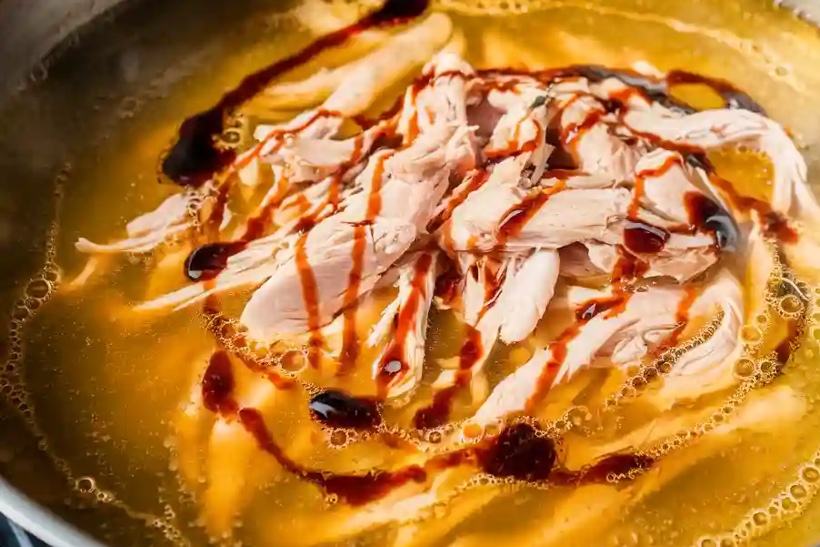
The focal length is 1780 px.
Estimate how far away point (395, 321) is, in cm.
45.2
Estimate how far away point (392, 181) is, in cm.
46.6
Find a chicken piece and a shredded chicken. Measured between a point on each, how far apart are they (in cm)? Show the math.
Chicken piece: at (355, 241), depth ≈ 45.2 cm
Shredded chicken: at (475, 248), depth ≈ 45.7 cm
Offset in the image plane ≈ 3.1 cm
Depth offset = 45.7 − 45.2 = 0.5 cm
Total distance = √(offset in the image plane² + depth offset²) = √(3.1² + 0.5²) = 3.1 cm
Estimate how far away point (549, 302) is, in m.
0.46
